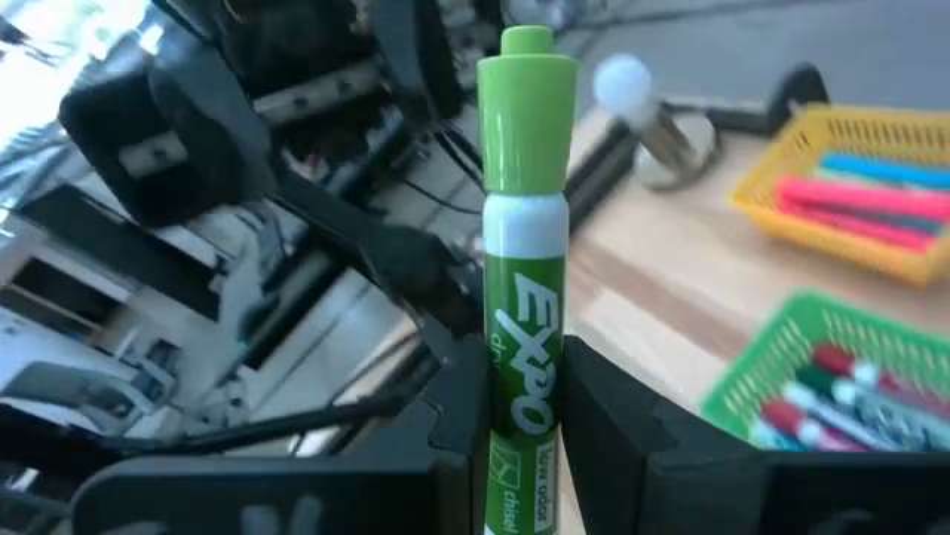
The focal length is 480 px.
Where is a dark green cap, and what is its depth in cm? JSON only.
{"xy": [529, 76], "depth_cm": 7.8}
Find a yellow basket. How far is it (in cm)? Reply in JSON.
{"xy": [888, 134], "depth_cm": 36.3}
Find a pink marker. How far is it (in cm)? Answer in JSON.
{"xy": [790, 421], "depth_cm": 31.5}
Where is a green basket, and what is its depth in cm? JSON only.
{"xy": [812, 320], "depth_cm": 32.9}
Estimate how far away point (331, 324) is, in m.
2.98
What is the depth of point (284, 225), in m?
1.10
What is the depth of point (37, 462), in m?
0.45
